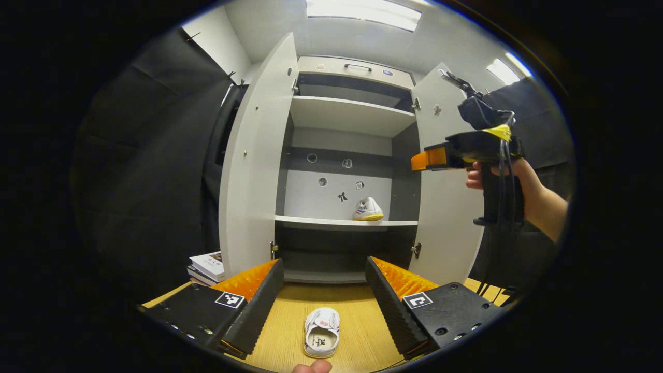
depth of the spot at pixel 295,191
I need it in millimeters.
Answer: 698 mm.
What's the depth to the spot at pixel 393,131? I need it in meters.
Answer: 0.638 m.
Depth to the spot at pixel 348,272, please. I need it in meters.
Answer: 0.441 m.
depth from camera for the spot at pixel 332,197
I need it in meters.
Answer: 0.714 m.
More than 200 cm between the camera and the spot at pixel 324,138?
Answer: No.
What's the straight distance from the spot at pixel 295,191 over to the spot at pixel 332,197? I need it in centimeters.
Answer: 16.3 cm.
